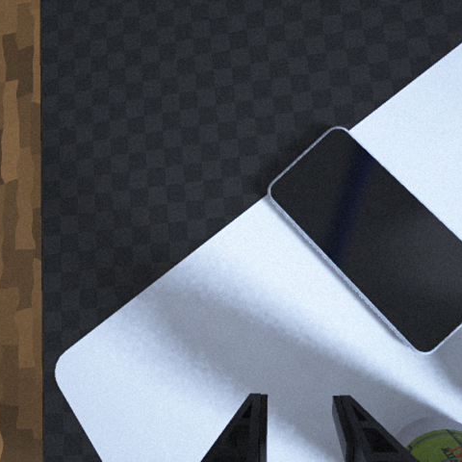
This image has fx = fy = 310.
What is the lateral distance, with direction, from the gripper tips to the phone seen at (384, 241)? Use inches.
About 2.5 in right.
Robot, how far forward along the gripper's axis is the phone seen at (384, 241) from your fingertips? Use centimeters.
The phone seen at (384, 241): 10.4 cm.
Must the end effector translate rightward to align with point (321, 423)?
yep
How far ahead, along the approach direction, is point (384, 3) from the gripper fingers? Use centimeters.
15.6 cm.
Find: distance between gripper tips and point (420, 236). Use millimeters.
139 mm away.
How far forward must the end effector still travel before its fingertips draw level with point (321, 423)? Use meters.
0.085 m more.
